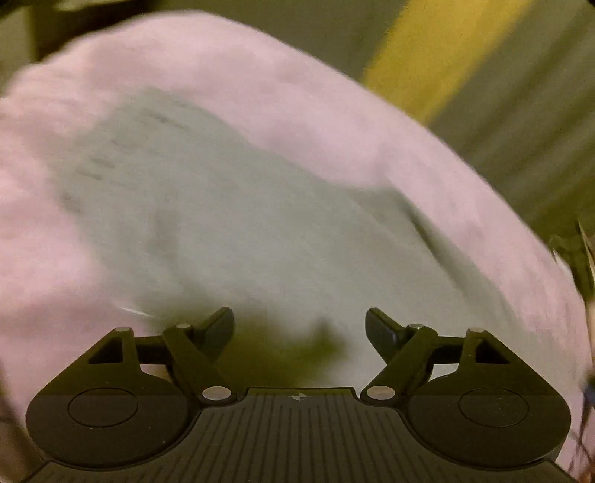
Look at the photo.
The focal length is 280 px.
[INFO] far object point x=316, y=132 vs point x=401, y=105: point x=401, y=105
[INFO] direct distance point x=336, y=118–the bed cover at x=260, y=86: 5 inches
[INFO] depth at the bed cover at x=260, y=86: 13 inches
